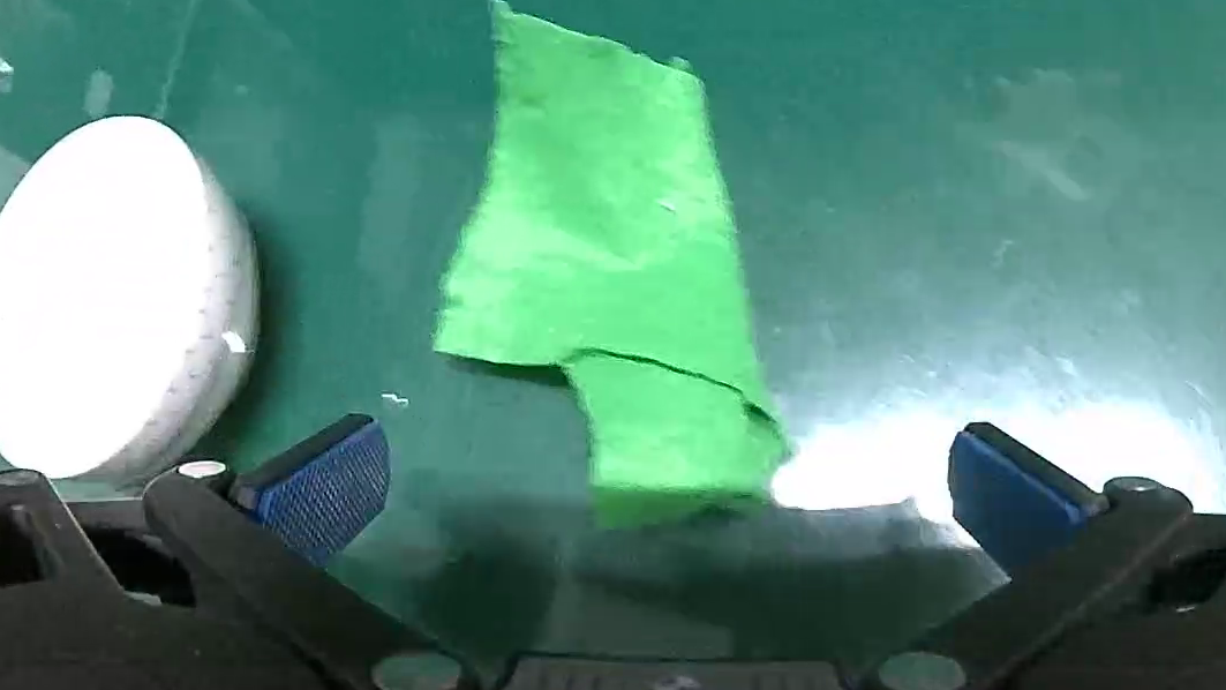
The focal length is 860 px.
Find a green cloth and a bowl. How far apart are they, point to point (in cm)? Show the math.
Green cloth: pixel (610, 248), depth ≈ 21.6 cm
Bowl: pixel (114, 294), depth ≈ 19.6 cm
Offset across the image ≈ 13.5 cm
Depth offset = 21.6 - 19.6 = 2.0 cm
Straight-line distance = √(offset across the image² + depth offset²) = √(13.5² + 2.0²) = 13.6 cm
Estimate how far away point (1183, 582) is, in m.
0.071
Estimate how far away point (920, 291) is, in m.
0.211
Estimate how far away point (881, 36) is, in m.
0.241
